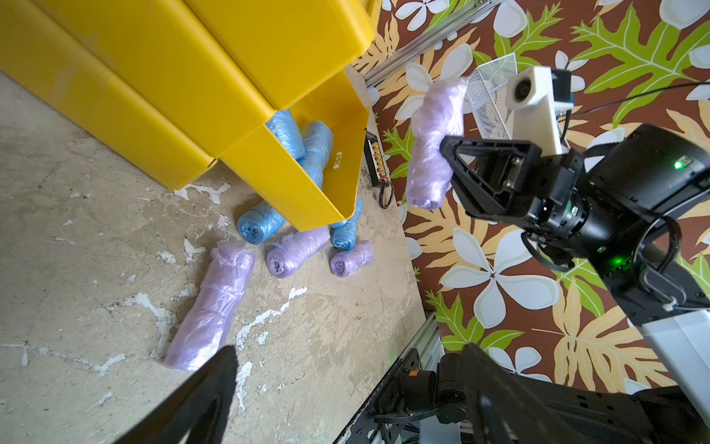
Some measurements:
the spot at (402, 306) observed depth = 23in
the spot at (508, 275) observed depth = 26in
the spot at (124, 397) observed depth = 7in
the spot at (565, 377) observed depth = 23in
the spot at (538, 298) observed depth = 24in
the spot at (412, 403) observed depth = 18in
